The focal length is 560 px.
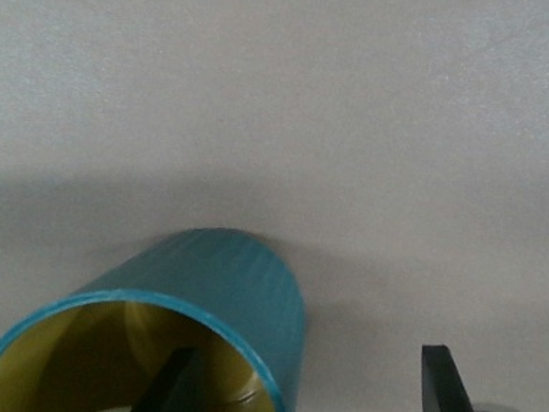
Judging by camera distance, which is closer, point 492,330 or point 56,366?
point 56,366

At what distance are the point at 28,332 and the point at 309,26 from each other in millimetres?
142

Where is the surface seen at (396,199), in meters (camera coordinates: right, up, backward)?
(0.049, 0.003, -0.220)

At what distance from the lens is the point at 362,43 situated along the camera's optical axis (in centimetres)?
21.3

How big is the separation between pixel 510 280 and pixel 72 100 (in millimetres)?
190

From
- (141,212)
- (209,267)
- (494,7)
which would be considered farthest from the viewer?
(141,212)

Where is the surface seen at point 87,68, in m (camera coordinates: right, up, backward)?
(-0.073, 0.055, -0.228)

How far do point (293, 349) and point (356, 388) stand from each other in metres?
0.072

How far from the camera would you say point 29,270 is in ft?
0.794

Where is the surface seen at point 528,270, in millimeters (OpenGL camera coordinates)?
(103, -26, -218)

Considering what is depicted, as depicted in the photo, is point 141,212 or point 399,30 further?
point 141,212

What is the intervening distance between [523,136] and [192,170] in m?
0.133

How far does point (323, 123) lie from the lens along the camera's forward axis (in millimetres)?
220

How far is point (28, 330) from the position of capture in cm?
14.7

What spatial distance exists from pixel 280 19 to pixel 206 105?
0.045 metres

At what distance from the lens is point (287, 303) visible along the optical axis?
195 millimetres

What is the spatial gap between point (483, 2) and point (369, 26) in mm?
46

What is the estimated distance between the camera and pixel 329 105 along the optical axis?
0.716 ft

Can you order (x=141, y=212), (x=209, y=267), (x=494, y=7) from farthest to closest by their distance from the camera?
(x=141, y=212)
(x=494, y=7)
(x=209, y=267)

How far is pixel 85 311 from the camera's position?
0.669 ft

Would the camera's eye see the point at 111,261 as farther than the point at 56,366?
Yes

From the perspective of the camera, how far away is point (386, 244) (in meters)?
0.223

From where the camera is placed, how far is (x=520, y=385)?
0.224 m
